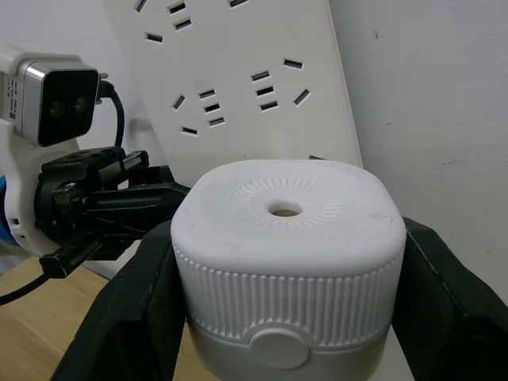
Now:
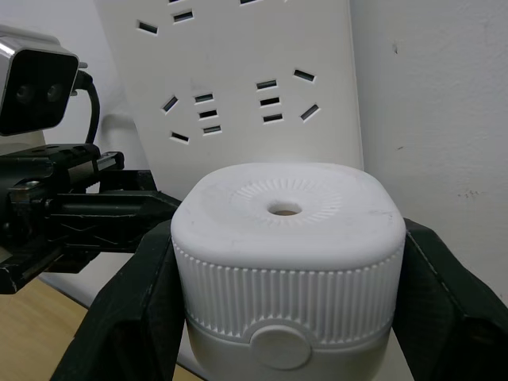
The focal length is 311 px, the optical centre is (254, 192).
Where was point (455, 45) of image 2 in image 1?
[430, 26]
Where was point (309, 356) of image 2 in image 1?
on the gripper
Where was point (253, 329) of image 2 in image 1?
moved
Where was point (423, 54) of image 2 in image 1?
[402, 36]
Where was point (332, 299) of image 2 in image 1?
moved
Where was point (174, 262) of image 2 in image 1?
on the gripper
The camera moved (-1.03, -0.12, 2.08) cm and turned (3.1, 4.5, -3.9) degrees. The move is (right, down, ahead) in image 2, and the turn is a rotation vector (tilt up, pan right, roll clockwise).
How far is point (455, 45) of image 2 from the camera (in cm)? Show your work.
Same point in image 1: (430, 26)
Lens distortion: small
Without the rotation = (430, 26) rotated by (-3.1, -4.5, 3.9) degrees = (405, 64)
Parallax in x = 405 − 455 = -50 px
Pixels from centre = 405 − 254 = 151 px
Depth = (focal length × move right − pixels from centre × move ahead) / parallax = (311 × (-1.03) − 151 × 2.08) / (-50) = (-320.33 − 314.08) / (-50) = -634.41 / (-50) = 12.7 cm
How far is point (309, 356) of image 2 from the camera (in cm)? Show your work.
Same point in image 1: it moves with the camera, so can't triangulate
Depth by eye ≈ 6.7 cm
